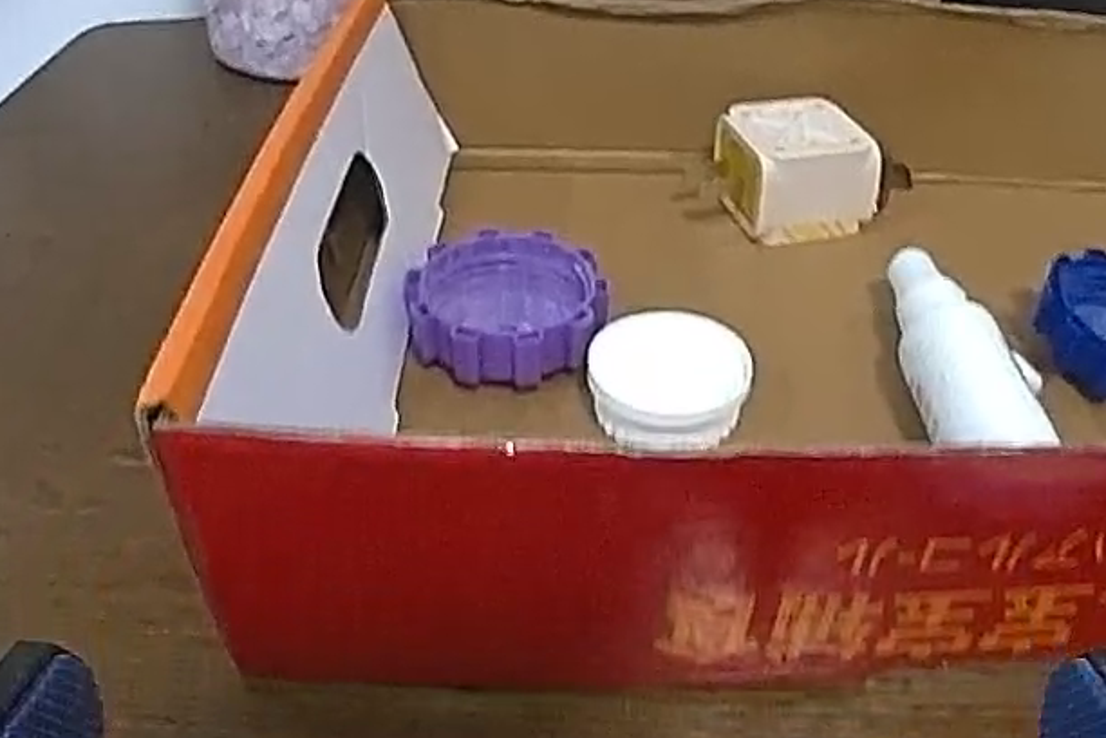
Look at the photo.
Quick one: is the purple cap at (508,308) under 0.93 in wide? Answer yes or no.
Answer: no
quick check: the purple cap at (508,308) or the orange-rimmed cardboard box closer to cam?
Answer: the orange-rimmed cardboard box
